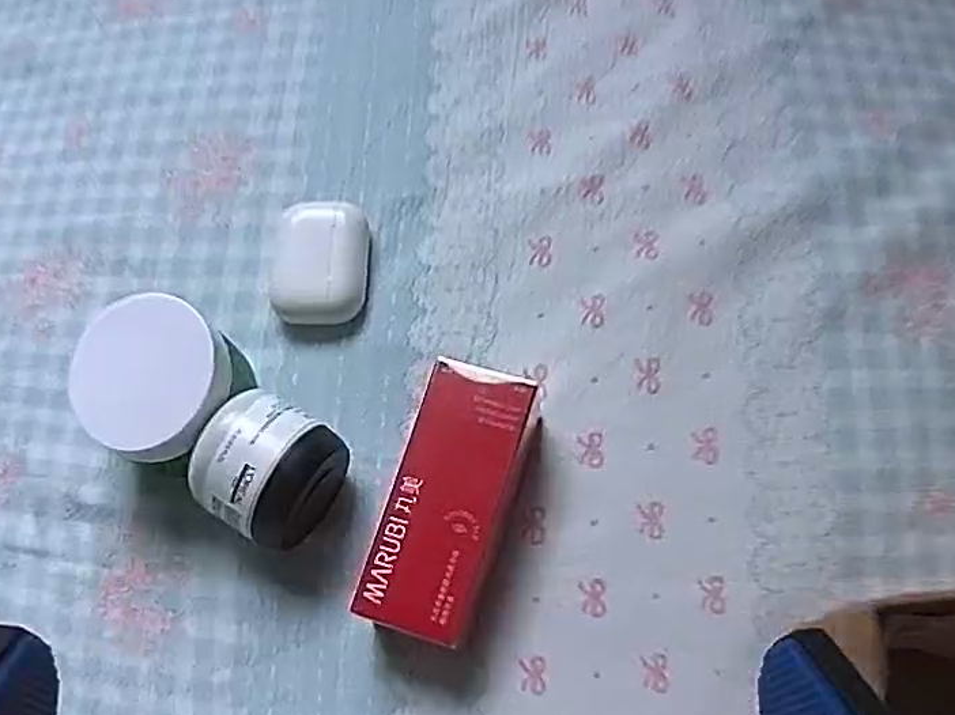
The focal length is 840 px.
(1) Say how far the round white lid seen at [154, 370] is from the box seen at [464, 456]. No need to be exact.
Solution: Approximately 13 centimetres.
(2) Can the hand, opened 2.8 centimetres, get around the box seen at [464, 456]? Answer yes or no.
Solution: No
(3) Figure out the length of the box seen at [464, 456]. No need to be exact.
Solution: My estimate is 10 centimetres.
